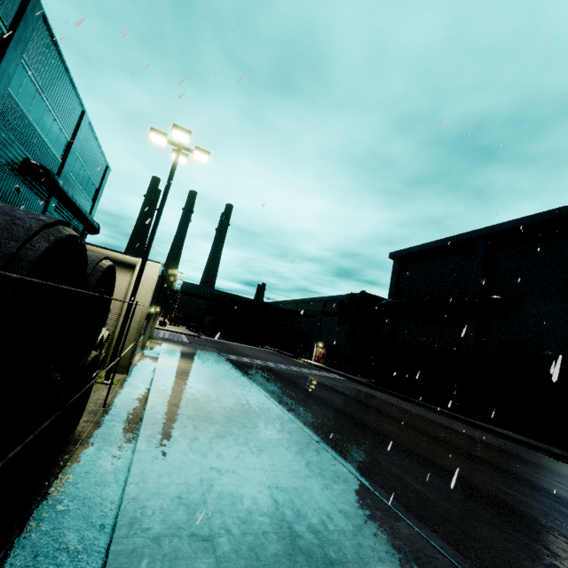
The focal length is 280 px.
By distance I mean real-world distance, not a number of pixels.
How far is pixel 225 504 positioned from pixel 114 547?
1.75 meters

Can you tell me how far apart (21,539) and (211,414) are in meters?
5.78

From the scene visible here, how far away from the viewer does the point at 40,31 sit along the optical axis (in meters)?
13.6

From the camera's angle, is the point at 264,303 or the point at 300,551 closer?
the point at 300,551

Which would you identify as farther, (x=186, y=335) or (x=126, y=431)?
(x=186, y=335)

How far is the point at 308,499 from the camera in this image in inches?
214

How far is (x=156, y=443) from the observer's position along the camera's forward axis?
6328 mm

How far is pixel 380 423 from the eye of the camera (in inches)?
559

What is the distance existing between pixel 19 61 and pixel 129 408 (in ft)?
51.7

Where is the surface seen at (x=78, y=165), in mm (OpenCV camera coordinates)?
(-15690, -9048, 21688)

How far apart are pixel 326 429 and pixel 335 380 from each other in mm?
18736

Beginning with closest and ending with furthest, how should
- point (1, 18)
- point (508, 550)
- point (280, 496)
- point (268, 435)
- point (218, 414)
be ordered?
point (280, 496) < point (508, 550) < point (268, 435) < point (218, 414) < point (1, 18)

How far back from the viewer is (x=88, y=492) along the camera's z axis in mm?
4559

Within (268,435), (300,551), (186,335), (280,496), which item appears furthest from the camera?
(186,335)

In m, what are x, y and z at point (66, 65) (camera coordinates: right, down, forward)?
(-12.22, -12.27, 15.93)

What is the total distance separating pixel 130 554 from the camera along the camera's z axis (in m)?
3.39

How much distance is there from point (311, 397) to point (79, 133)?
77.2 feet

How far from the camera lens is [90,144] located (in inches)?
883

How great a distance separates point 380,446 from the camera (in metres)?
10.5

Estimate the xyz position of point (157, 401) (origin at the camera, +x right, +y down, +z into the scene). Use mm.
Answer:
(-4084, 3798, 9172)

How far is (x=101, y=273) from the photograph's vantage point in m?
4.54

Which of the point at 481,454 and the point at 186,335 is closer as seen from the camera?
the point at 481,454

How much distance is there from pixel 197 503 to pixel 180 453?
1.76 meters
